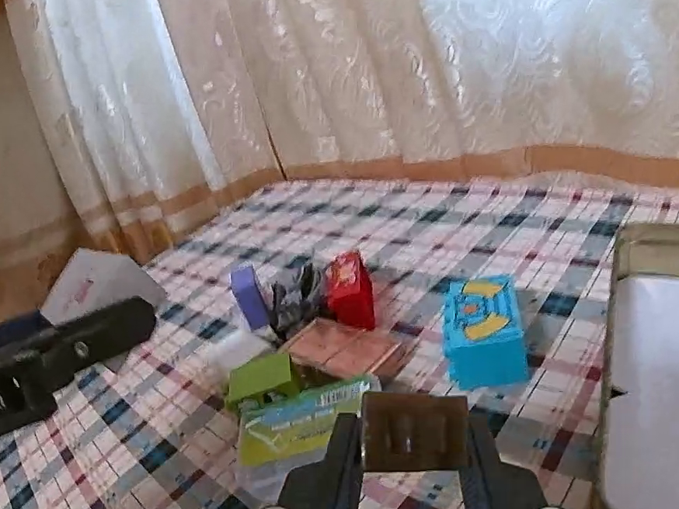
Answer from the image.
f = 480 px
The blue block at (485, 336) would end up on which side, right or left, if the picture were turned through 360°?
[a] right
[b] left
[a]
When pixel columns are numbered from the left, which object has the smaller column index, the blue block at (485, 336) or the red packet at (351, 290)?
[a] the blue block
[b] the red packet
[b]
